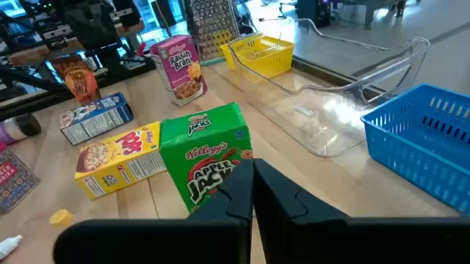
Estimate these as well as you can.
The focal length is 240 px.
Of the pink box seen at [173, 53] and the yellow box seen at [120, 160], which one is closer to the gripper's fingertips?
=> yellow box
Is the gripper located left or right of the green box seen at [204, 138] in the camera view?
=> right
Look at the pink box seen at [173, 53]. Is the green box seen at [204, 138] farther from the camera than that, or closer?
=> closer
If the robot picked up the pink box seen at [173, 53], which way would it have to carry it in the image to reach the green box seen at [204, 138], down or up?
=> down
